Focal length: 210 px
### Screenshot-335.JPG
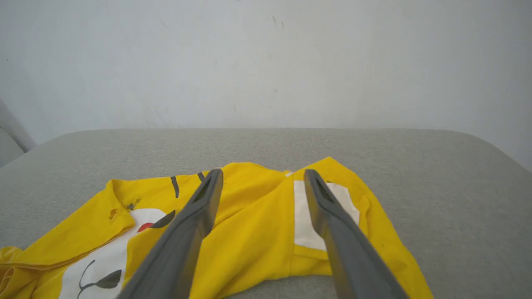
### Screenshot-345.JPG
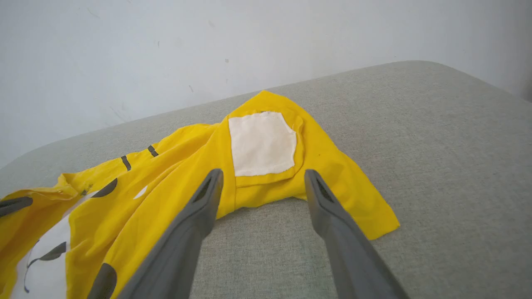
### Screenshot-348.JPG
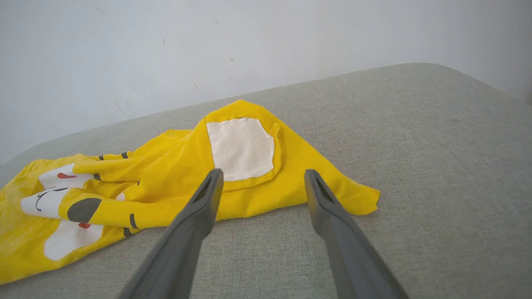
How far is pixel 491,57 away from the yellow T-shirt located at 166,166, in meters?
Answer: About 0.826 metres apart.
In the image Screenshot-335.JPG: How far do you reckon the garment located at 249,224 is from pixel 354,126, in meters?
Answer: About 0.487 metres, straight-line.
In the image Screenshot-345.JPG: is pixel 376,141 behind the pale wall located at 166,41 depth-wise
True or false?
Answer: False.
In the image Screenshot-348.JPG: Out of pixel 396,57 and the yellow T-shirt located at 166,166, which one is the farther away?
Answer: I think pixel 396,57.
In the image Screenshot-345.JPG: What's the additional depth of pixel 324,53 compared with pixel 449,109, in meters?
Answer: About 0.284 metres further away.
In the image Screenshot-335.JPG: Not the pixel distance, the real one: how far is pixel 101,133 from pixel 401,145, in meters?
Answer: Estimated: 0.686 metres.
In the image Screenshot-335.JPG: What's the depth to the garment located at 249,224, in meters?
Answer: That's 0.194 metres.
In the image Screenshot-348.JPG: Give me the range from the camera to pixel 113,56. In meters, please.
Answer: That's 0.535 metres.
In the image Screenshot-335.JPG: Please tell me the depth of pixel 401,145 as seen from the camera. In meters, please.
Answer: Looks like 0.360 metres.
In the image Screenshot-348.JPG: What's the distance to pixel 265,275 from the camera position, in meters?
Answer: Maybe 0.151 metres.
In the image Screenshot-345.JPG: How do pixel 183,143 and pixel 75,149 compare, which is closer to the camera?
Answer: Pixel 183,143 is nearer.
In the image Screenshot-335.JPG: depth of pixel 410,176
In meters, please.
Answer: Somewhere near 0.287 metres.
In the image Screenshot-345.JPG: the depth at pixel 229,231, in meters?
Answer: Depth: 0.176 metres.
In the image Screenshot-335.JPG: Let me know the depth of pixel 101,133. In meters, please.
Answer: Its depth is about 0.523 metres.
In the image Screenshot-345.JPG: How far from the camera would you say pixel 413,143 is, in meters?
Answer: 0.209 metres from the camera.
